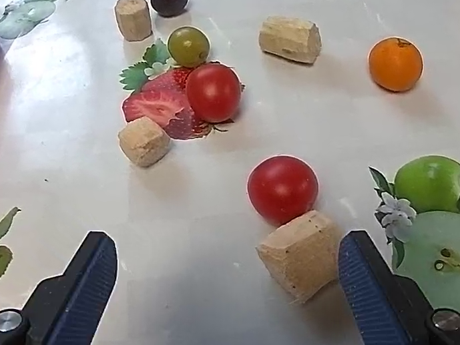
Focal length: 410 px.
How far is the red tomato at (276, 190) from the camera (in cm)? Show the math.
True size ≈ 3.1 cm
Opposite edges: (251, 204), (312, 172)
Size in pixels = √((312 - 251)² + (204 - 172)²) = 69 px
Depth = focal length × true size / size in pixels = 410 × 3.1 / 69 = 18.4 cm
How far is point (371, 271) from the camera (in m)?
0.093
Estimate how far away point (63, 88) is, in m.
0.267
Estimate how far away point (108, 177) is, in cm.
21.8
